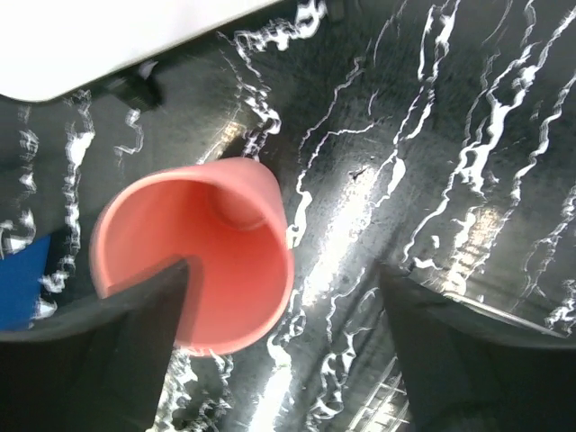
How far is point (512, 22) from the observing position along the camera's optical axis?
0.23m

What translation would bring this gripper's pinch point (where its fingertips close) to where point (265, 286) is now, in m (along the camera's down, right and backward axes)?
(0.017, -0.011, -0.042)

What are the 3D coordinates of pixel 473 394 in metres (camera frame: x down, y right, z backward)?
(0.039, 0.041, -0.077)

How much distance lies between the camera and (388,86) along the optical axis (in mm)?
244

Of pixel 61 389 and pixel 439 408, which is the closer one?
pixel 61 389

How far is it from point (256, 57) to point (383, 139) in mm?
107

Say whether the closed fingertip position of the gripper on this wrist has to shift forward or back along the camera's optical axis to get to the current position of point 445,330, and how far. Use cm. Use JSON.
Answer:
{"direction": "back", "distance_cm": 6.0}

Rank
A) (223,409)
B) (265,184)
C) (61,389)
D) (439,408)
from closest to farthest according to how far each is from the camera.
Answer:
(61,389), (439,408), (265,184), (223,409)

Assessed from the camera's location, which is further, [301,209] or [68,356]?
[301,209]

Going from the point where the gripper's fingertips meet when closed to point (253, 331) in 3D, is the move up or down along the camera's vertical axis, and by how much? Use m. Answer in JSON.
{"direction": "down", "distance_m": 0.032}

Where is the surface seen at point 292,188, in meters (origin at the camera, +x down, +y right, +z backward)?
(-0.024, 0.003, -0.270)

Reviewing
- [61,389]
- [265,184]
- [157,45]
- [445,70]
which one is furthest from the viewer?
[445,70]

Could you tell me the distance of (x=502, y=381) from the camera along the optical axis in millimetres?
67

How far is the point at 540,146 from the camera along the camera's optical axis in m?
0.25

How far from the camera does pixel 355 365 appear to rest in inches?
12.59

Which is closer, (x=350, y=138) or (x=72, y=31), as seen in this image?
(x=72, y=31)

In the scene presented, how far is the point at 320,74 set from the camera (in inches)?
9.59

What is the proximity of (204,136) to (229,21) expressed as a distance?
0.08 meters

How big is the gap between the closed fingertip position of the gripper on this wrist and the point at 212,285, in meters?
0.07

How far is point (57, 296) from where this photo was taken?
31.0 centimetres

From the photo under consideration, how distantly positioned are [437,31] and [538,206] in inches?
5.98

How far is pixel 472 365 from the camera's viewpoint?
0.08 metres

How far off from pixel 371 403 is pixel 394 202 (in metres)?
0.20

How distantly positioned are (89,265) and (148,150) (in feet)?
0.38

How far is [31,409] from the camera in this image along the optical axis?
0.06m

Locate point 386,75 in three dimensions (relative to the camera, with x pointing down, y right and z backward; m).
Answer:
(-0.100, 0.067, -0.242)

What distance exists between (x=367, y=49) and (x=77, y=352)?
24.0cm
